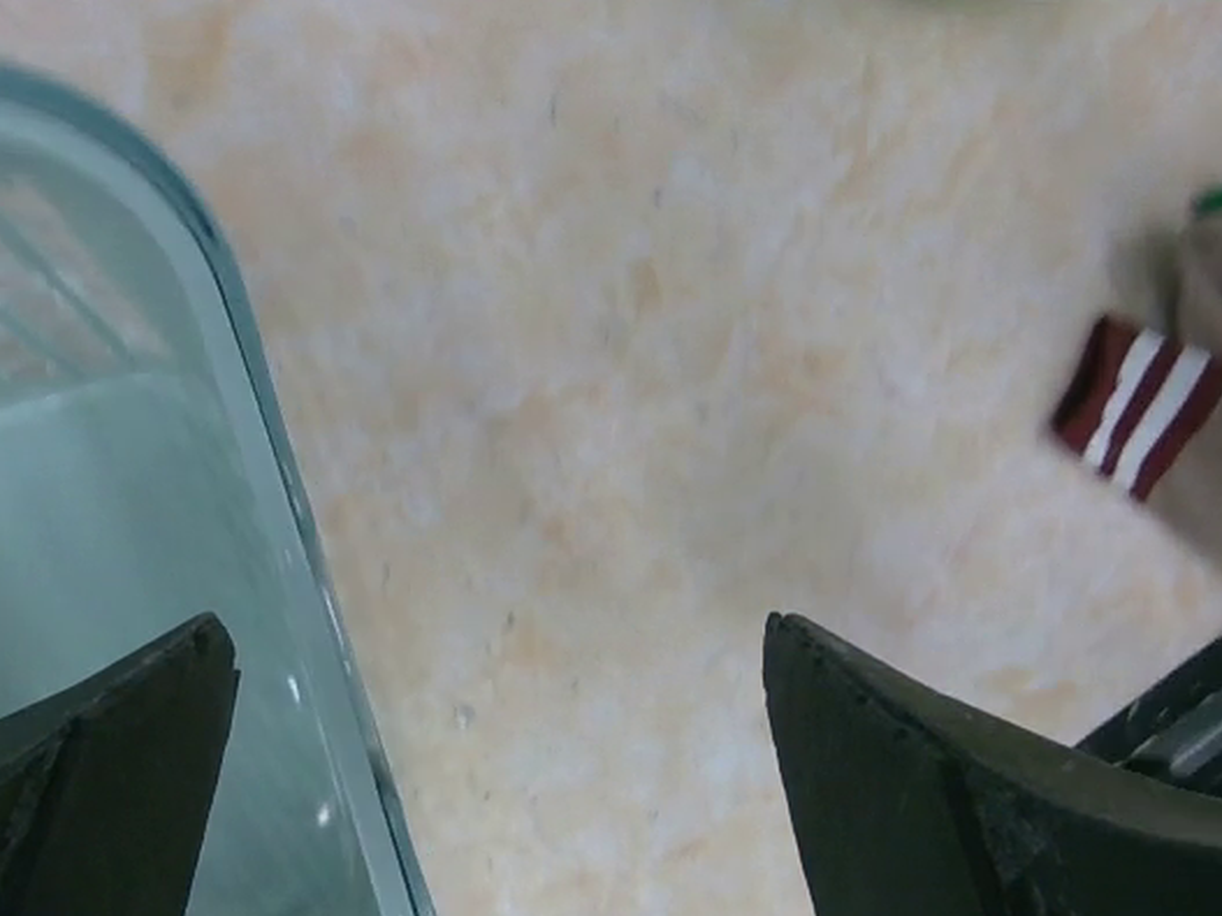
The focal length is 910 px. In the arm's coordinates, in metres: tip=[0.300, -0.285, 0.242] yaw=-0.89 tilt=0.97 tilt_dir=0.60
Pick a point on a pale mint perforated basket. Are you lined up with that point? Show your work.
Pale mint perforated basket: pixel (15, 458)
Where the gripper would land if it went straight down: (444, 623)
Gap right in the image ≈ -0.167 m
Gap up in the image ≈ 0.065 m
Image right, in the arm's axes = (cos(yaw), sin(yaw)) = (cos(-0.89), sin(-0.89)) = (0.629, -0.777)
Image up, in the arm's axes = (-sin(yaw), cos(yaw)) = (0.777, 0.629)
Move = gap right · image right + gap up · image up = -0.167 · (0.629, -0.777) + 0.065 · (0.777, 0.629) = (-0.055, 0.171) m
Target = tip + move = (0.300, -0.285) + (-0.055, 0.171) = (0.245, -0.114) m
Distance to move = √((-0.055)² + 0.171²) = 0.180 m
Lined up (within 0.02 m)? 0.180 ≥ 0.02, so no
